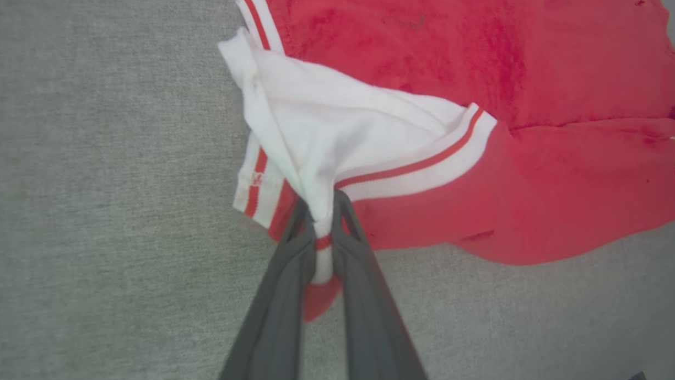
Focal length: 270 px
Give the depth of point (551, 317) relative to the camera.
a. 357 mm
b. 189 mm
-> b. 189 mm
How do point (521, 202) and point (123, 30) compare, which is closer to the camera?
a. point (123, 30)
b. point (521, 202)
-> a. point (123, 30)
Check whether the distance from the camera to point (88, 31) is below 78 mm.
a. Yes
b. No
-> b. No
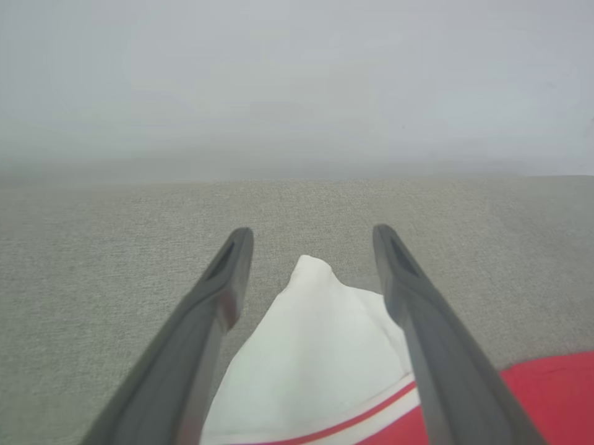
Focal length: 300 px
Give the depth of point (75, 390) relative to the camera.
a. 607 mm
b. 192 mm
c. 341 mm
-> b. 192 mm
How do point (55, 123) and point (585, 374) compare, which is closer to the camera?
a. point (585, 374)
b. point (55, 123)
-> a. point (585, 374)
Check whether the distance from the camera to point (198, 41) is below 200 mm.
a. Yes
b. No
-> b. No
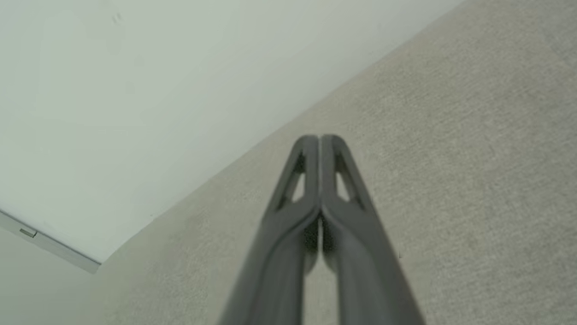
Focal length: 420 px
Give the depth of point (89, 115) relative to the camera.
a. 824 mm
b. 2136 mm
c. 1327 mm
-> a. 824 mm
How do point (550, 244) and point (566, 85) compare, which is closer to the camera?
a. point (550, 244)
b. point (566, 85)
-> a. point (550, 244)
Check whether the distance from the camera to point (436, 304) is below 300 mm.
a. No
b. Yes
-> b. Yes
